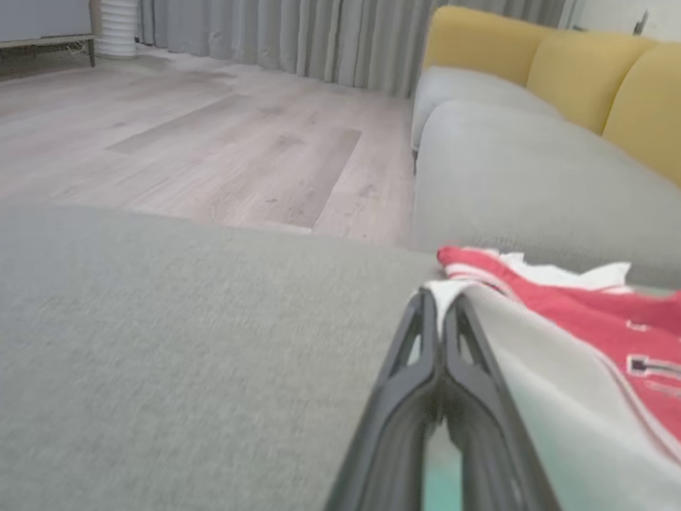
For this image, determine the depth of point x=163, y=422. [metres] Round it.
0.21

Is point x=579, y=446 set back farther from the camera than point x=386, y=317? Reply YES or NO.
NO

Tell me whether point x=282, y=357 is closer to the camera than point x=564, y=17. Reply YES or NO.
YES

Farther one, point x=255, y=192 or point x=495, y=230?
point x=255, y=192

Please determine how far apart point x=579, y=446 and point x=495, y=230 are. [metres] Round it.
0.49

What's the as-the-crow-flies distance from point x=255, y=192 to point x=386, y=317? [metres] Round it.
1.21

